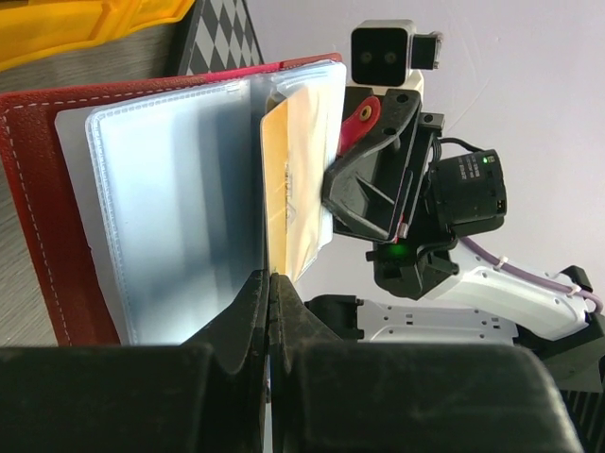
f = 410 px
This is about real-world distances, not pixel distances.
range the point at (366,218) to the point at (348,58): 50.7 cm.
3D distance between the point at (25,309) and the point at (354,240): 69.7 cm.
distant one of the point at (25,309), the point at (590,139): The point at (590,139).
the point at (348,58) to the point at (395,212) depth separation: 41.7 cm.
the point at (354,240) z distance from camera: 85.1 cm.
